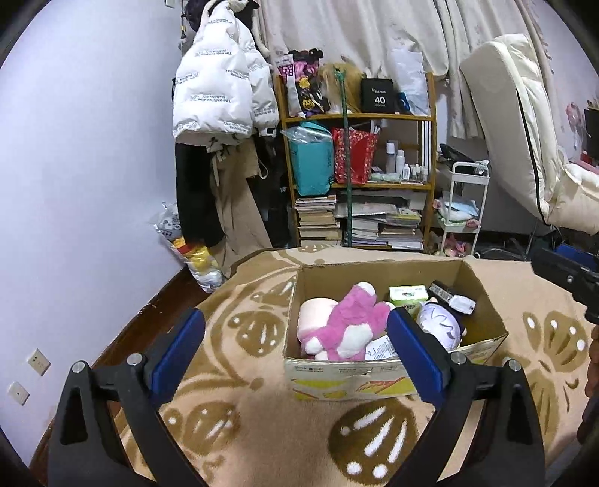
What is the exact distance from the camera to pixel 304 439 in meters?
0.195

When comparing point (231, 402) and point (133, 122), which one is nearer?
point (231, 402)

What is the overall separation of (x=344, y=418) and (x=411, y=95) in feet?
3.623

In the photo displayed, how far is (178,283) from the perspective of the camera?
113.0 centimetres

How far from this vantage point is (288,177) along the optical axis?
1.033 m

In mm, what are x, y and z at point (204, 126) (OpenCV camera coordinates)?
(-272, -354, 588)

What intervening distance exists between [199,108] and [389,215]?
36.82 inches

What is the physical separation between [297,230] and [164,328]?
2.851 ft

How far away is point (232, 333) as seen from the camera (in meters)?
0.364

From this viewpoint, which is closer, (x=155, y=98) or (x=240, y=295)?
(x=240, y=295)

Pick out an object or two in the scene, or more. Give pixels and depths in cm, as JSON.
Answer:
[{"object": "patterned blanket", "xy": [262, 431], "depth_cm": 20.8}, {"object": "pink plush", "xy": [348, 322], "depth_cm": 21.7}, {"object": "cardboard box", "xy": [374, 378], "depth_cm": 18.8}]

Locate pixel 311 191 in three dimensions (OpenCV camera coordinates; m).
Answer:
(0.070, -0.237, 1.026)

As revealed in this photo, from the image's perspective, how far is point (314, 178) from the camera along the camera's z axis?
0.985 metres

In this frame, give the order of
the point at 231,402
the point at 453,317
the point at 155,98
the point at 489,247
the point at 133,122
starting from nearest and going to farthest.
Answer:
1. the point at 453,317
2. the point at 231,402
3. the point at 133,122
4. the point at 155,98
5. the point at 489,247

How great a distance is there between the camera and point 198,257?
40.39 inches

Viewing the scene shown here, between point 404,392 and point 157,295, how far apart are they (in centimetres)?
115.3

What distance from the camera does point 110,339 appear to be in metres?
0.717

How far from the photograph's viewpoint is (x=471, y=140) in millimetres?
890
